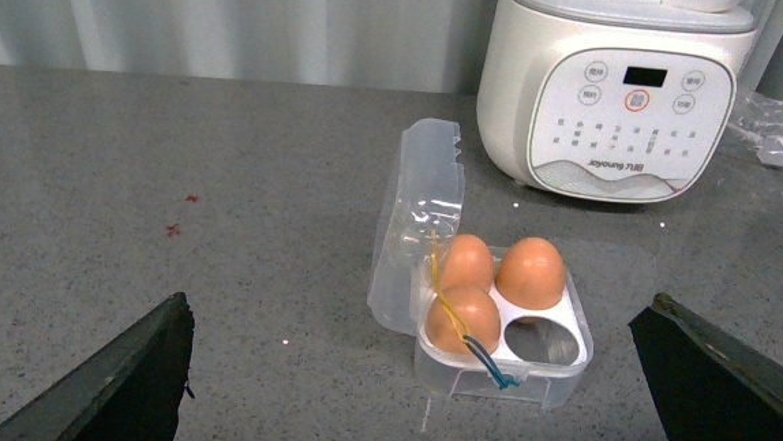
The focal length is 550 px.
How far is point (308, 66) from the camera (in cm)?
70.3
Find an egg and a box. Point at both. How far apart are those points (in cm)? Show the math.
Egg: pixel (531, 279), depth ≈ 32.1 cm
Box: pixel (543, 354), depth ≈ 31.5 cm
Difference in the image plane ≈ 4.3 cm
Depth difference = 32.1 - 31.5 = 0.6 cm
Distance = sqrt(difference in the image plane^2 + depth difference^2) = sqrt(4.3^2 + 0.6^2) = 4.3 cm
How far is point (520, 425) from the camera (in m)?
0.296
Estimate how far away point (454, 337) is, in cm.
28.8
